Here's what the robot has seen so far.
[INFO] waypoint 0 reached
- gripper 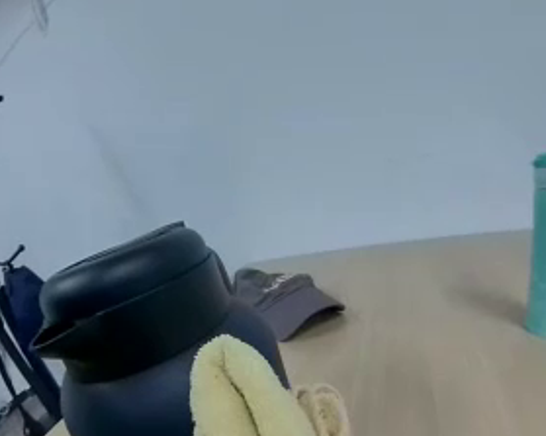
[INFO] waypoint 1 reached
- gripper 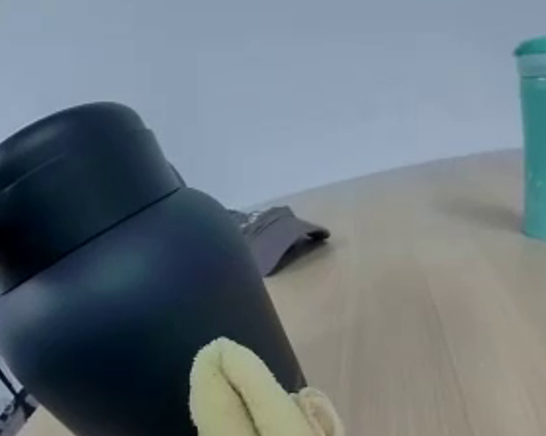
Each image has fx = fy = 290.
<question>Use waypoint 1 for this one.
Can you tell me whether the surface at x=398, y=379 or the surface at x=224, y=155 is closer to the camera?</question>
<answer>The surface at x=398, y=379.</answer>
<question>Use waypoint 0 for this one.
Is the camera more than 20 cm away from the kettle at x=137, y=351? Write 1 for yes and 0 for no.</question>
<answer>0</answer>
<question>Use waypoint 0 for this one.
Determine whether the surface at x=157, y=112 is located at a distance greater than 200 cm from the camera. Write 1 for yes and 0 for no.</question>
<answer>0</answer>
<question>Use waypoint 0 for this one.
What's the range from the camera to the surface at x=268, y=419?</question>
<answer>7.8 cm.</answer>
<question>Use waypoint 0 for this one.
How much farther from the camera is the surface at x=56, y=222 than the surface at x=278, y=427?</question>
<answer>Roughly 137.1 cm farther from the camera.</answer>
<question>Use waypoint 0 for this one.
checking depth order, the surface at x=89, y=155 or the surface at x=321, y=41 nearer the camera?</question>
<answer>The surface at x=321, y=41 is in front.</answer>
